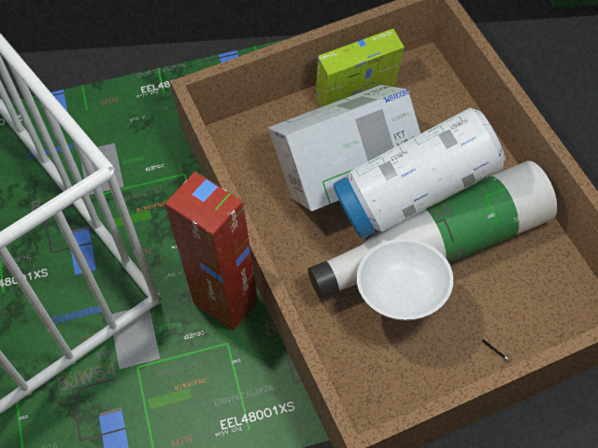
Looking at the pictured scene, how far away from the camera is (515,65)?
97.7cm

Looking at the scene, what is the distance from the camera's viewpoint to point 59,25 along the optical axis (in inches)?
87.99

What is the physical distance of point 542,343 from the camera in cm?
81.4

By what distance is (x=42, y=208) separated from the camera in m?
0.638

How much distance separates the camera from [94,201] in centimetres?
90.4

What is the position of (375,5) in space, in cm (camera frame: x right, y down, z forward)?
(18.7, -53.7, 224.3)

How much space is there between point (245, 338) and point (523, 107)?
0.336 metres

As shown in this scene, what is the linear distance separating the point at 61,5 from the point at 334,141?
64.58 inches

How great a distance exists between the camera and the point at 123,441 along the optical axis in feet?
2.562

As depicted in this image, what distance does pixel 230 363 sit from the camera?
814mm

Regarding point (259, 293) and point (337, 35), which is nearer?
point (259, 293)

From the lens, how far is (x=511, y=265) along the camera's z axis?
853 mm

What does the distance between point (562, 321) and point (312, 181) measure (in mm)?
258

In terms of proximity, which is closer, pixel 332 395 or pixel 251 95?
pixel 332 395

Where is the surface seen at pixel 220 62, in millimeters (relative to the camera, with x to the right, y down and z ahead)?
(-85, -175, 990)

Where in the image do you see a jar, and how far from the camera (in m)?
[420,173], 0.773 m

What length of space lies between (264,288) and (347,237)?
0.112m
